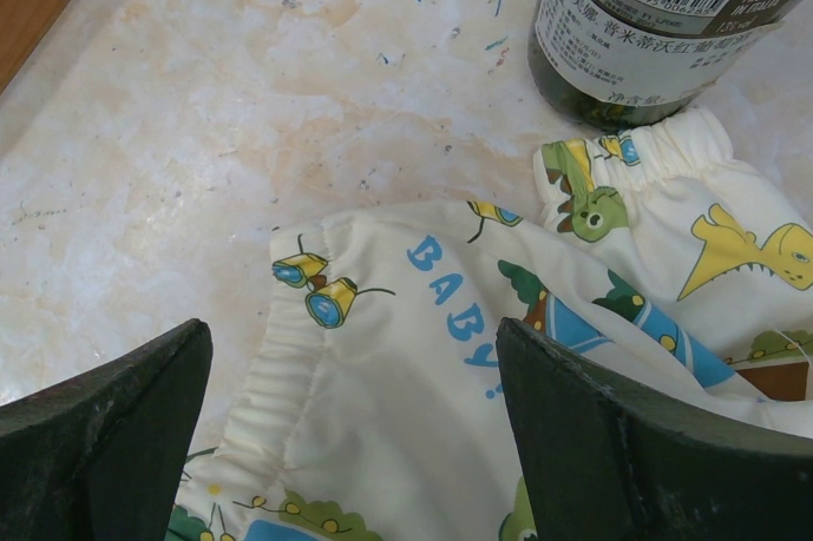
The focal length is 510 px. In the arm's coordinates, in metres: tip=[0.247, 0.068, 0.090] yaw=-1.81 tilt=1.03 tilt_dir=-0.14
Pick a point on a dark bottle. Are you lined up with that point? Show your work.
Dark bottle: at (640, 37)
Where the gripper would land, going straight down: (376, 333)
Offset right in the picture ≈ 0.084 m
Offset up in the picture ≈ 0.085 m
Picture right, in the arm's axes = (cos(yaw), sin(yaw)) = (cos(-1.81), sin(-1.81)) = (-0.237, -0.972)
Picture up, in the arm's axes = (-sin(yaw), cos(yaw)) = (0.972, -0.237)
Move = offset right * picture right + offset up * picture up = 0.084 * (-0.237, -0.972) + 0.085 * (0.972, -0.237) = (0.063, -0.102) m
Target = tip + move = (0.247, 0.068) + (0.063, -0.102) = (0.310, -0.034) m
Length of the move = sqrt(0.063^2 + (-0.102)^2) = 0.120 m
Lined up (within 0.02 m)? 0.120 >= 0.02, so no
